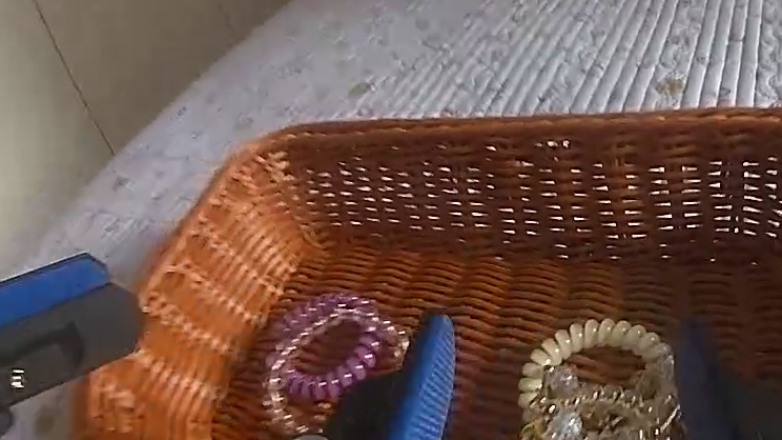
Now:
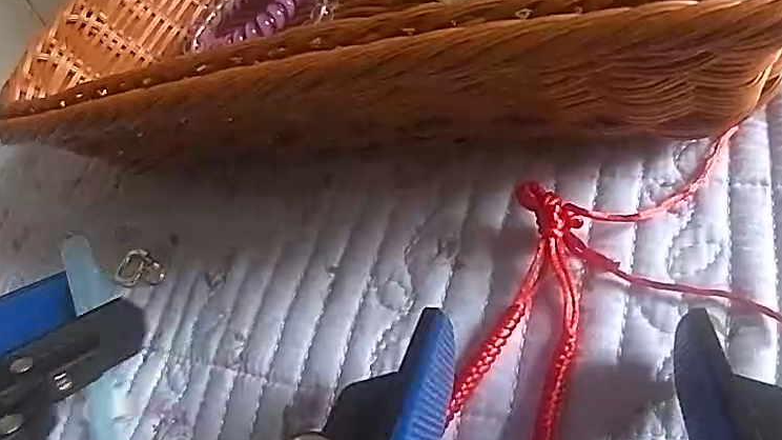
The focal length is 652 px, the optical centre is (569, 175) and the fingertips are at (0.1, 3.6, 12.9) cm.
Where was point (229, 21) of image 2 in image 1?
[307, 356]
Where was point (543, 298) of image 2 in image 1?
out of view
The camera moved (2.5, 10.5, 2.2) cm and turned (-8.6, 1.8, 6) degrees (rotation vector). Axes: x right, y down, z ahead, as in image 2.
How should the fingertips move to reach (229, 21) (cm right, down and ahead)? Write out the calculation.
In image 1: (307, 356)
Lens distortion: too large to triangulate
Estimated depth ≈ 21.8 cm
Right of the camera ≈ -12.9 cm
Down from the camera ≈ -5.8 cm
From the fingertips = (right, down, depth) - fingertips = (-12.9, -5.8, 21.8) - (0.1, 3.6, 12.9) = (-13.0, -9.4, 8.9) cm
Between the fingers? no
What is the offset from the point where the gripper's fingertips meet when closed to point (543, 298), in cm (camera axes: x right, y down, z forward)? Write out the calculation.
In image 1: out of view, so can't triangulate
Estimated depth ≈ 14.5 cm
Right of the camera = (x - centre x) × depth / focal length = (543 - 569) × 14.5 / 652 = -0.6 cm
Down from the camera = (y - centre y) × depth / focal length = (298 - 175) × 14.5 / 652 = 2.7 cm
From the fingertips = (right, down, depth) - fingertips = (-0.6, 2.7, 14.5) - (0.1, 3.6, 12.9) = (-0.7, -0.9, 1.6) cm
Between the fingers? no
